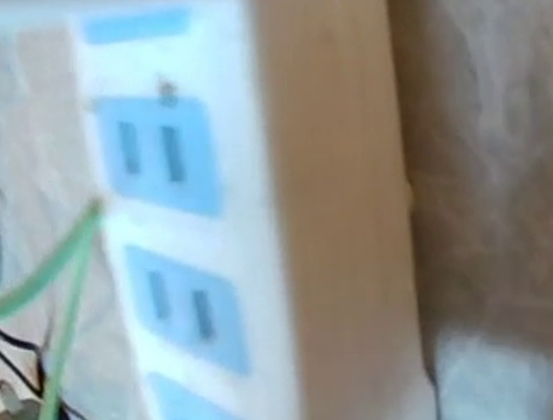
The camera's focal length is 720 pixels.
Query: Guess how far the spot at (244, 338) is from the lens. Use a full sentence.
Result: The range from the camera to the spot at (244, 338) is 9.7 cm.
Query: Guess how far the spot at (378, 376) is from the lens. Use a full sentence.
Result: The range from the camera to the spot at (378, 376) is 10.2 cm.
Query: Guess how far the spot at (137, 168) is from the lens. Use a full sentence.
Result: The range from the camera to the spot at (137, 168) is 10.4 cm.
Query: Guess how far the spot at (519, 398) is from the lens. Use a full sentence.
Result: The range from the camera to the spot at (519, 398) is 10.0 cm.
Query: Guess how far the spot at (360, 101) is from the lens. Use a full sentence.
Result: The range from the camera to the spot at (360, 101) is 9.1 cm.
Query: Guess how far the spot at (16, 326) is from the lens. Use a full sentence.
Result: The range from the camera to the spot at (16, 326) is 31.2 cm.
